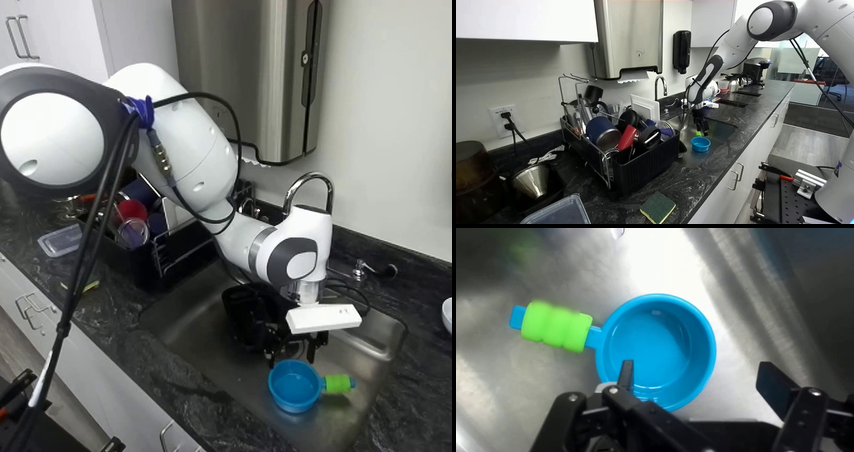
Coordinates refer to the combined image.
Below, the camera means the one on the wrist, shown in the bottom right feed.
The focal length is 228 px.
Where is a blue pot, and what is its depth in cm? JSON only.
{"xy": [655, 346], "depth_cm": 24.7}
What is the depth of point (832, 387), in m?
0.273
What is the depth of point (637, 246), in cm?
23.7
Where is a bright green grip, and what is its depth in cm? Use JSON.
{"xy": [555, 327], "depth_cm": 18.9}
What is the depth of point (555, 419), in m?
0.092
